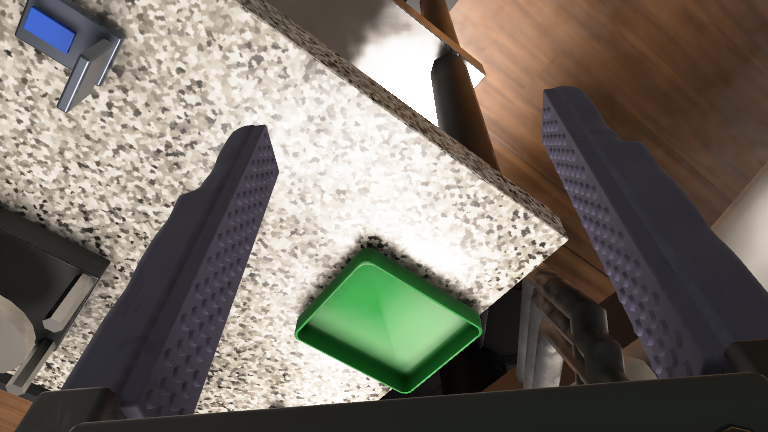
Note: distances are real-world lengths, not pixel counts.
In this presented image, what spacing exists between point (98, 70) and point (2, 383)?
41.2 cm

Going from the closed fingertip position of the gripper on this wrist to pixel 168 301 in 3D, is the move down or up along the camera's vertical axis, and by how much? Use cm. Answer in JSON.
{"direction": "down", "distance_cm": 4.1}

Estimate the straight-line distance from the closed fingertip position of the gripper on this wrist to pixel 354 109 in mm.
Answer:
259

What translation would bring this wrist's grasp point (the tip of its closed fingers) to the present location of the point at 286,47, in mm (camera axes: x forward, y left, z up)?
(226, 75, 94)

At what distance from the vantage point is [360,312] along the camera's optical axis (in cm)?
53.0

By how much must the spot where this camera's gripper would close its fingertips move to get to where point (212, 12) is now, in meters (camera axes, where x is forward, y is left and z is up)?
(0.213, 0.124, 0.115)

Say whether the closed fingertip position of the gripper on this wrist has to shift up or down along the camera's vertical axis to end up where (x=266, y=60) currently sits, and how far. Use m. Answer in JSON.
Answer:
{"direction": "up", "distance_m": 0.087}

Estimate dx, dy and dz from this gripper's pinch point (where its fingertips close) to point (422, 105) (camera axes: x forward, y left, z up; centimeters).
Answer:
(69.4, -5.4, 14.7)

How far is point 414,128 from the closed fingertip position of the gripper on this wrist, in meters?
0.264

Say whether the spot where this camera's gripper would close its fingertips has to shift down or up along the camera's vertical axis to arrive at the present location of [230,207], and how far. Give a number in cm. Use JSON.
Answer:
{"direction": "down", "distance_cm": 2.3}

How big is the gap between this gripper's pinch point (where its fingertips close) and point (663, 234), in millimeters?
87

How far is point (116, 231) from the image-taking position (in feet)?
1.591

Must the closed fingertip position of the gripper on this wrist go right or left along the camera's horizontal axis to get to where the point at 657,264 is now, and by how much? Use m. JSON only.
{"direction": "right", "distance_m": 0.039}

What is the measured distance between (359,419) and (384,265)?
41.6 centimetres

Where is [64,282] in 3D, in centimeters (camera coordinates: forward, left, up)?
(48.6, 28.1, -5.9)

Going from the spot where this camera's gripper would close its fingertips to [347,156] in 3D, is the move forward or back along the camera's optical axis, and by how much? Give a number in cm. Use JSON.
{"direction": "forward", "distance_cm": 27.3}

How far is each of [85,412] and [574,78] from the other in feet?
4.631

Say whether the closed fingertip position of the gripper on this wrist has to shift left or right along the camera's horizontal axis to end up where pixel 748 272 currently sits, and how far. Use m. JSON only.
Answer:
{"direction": "right", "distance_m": 0.051}

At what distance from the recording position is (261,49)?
393 mm

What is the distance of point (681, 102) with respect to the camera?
137.4 centimetres
